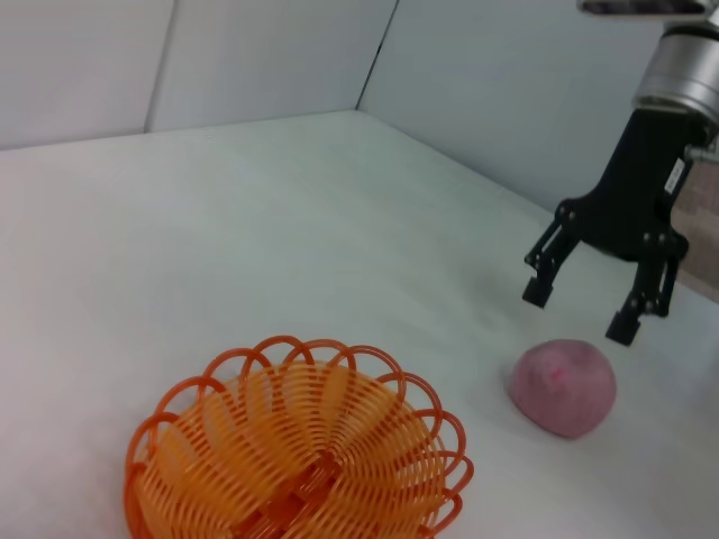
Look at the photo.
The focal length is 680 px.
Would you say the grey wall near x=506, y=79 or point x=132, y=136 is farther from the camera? grey wall near x=506, y=79
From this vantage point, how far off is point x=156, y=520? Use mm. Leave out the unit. 289
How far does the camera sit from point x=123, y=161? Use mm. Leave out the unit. 558
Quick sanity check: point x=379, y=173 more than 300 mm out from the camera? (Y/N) Y
